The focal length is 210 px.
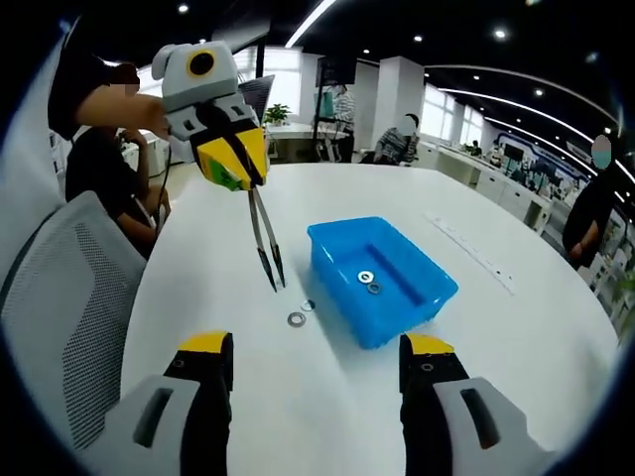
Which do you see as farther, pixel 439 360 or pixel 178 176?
pixel 178 176

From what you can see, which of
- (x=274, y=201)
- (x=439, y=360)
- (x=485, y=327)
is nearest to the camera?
(x=439, y=360)

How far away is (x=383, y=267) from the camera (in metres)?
0.294

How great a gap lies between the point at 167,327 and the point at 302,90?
4.672 m

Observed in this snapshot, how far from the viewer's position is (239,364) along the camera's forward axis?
16.2 centimetres

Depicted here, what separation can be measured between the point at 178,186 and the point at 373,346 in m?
3.219

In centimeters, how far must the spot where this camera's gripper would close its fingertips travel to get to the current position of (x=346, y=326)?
9.4

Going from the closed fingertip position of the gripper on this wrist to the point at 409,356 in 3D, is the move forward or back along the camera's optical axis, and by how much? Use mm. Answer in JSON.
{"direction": "back", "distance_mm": 50}

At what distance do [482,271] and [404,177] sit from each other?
55.9 centimetres

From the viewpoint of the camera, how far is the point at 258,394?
0.460 ft

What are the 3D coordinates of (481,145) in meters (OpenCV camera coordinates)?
(5.004, -2.976, 4.486)

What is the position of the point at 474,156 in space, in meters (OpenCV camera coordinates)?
(3.987, -2.197, 3.944)

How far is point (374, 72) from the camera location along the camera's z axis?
11.639 feet

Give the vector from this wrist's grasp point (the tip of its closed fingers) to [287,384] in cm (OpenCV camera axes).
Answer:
(-3.2, 6.4, 2.7)

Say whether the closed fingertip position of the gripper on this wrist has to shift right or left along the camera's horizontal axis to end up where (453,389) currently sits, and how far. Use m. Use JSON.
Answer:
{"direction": "right", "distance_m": 0.041}

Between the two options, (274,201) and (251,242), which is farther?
(274,201)

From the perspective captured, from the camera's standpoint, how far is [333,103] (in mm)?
1599

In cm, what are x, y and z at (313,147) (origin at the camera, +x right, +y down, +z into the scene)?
(-6.4, -98.8, 203.3)

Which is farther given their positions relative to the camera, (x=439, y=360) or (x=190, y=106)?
(x=190, y=106)

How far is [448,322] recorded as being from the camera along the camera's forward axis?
0.701 ft

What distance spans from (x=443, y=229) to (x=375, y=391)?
38.8cm

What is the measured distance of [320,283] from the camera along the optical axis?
0.865ft

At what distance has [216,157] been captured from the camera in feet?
0.375

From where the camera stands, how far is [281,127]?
2.533 metres

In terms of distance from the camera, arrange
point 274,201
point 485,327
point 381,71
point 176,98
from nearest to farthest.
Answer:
point 176,98, point 485,327, point 274,201, point 381,71

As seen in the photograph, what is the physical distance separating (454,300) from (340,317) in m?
0.171

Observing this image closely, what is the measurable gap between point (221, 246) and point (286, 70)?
4573 millimetres
